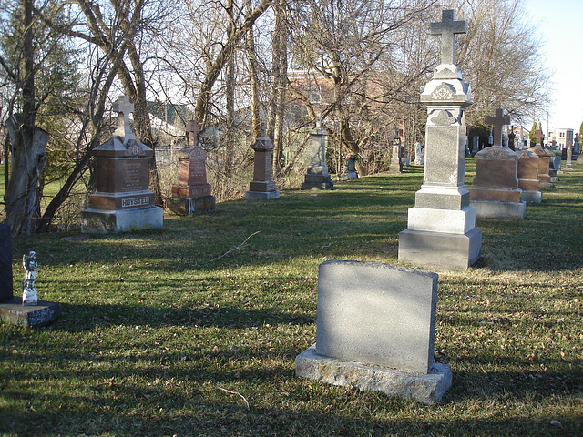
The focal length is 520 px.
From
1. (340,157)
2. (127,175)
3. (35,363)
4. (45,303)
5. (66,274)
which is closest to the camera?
(35,363)

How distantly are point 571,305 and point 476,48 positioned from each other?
127 feet

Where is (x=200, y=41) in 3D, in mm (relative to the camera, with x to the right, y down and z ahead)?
(-3086, -6031, 17766)

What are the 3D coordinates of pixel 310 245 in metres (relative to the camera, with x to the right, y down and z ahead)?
(0.33, 0.48, 9.28)

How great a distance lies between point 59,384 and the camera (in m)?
3.72

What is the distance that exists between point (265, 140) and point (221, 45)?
4.03 meters

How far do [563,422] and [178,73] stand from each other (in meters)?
15.3

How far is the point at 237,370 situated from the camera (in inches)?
164

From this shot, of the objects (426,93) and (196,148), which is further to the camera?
(196,148)

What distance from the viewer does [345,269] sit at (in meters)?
3.89

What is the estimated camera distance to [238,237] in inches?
394

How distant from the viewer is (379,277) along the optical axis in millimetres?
3779

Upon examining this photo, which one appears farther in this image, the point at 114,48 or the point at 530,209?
the point at 530,209

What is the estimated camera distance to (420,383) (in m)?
3.68

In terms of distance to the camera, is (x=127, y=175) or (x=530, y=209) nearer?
(x=127, y=175)

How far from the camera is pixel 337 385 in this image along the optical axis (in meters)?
3.93

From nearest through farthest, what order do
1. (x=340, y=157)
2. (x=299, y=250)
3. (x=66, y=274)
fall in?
(x=66, y=274)
(x=299, y=250)
(x=340, y=157)

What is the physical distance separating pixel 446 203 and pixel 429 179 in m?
0.47

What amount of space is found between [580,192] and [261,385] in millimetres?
18509

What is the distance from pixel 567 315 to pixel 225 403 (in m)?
4.04

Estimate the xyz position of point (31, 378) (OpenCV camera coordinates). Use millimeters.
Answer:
(-1890, 1162, 3793)

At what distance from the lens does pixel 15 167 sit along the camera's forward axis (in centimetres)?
1122

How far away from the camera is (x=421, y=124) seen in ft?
131
